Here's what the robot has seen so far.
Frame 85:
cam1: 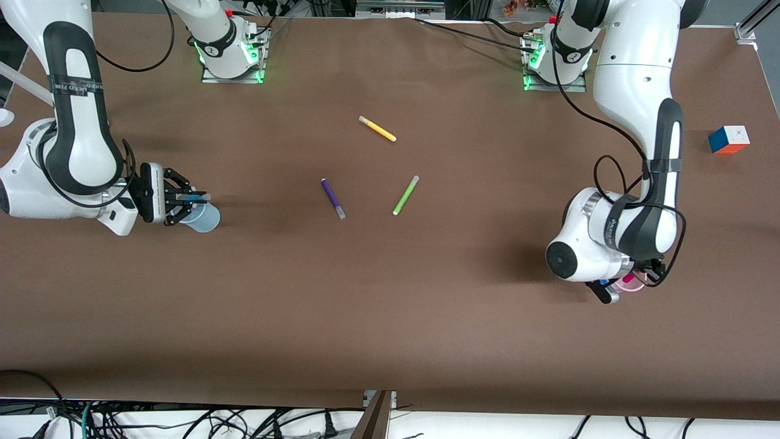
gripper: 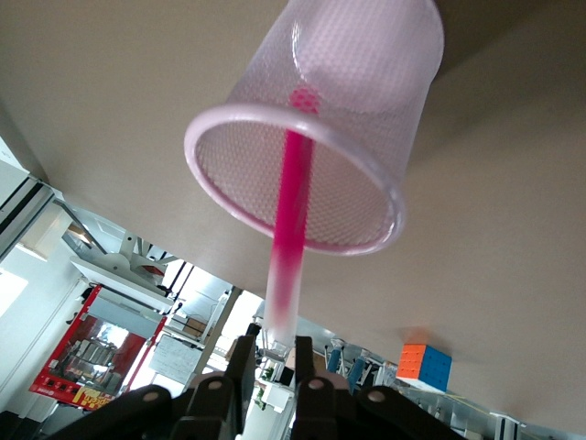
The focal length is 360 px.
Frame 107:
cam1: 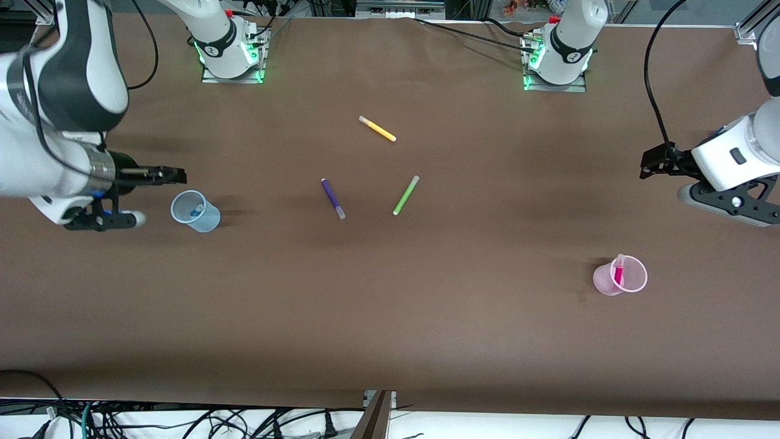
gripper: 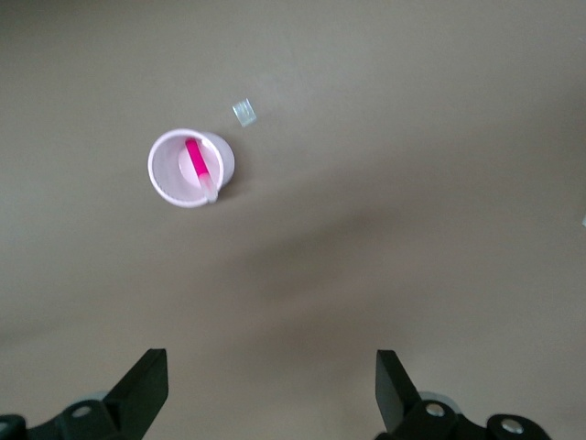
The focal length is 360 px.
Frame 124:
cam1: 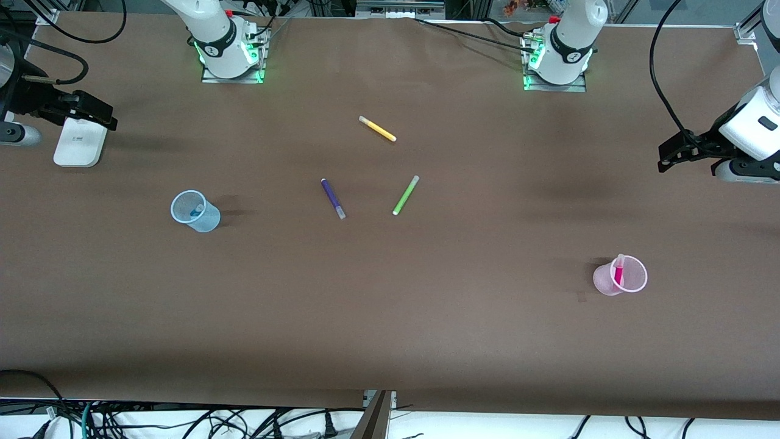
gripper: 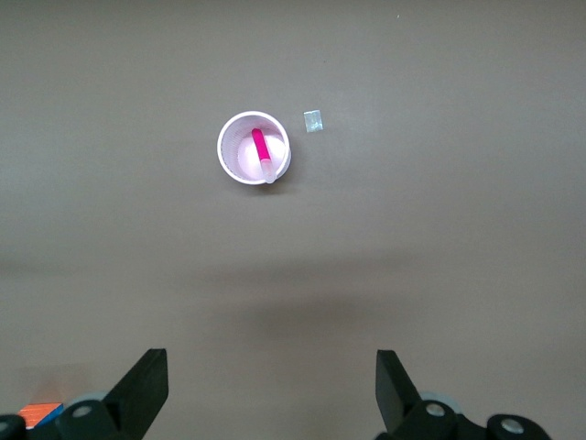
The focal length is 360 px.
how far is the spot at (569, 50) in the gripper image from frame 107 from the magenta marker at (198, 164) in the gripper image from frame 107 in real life 0.504 meters.
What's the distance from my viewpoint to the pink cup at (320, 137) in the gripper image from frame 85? 0.096 meters.
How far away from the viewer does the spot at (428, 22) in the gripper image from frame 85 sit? 0.141 meters.
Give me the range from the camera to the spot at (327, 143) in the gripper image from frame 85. 0.097 meters.
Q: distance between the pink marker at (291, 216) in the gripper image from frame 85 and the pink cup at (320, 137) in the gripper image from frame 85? 0.039 meters.
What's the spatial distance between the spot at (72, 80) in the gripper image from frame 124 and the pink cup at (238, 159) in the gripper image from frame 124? 0.274 meters.
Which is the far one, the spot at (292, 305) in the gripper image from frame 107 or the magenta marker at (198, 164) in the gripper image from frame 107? The spot at (292, 305) in the gripper image from frame 107.
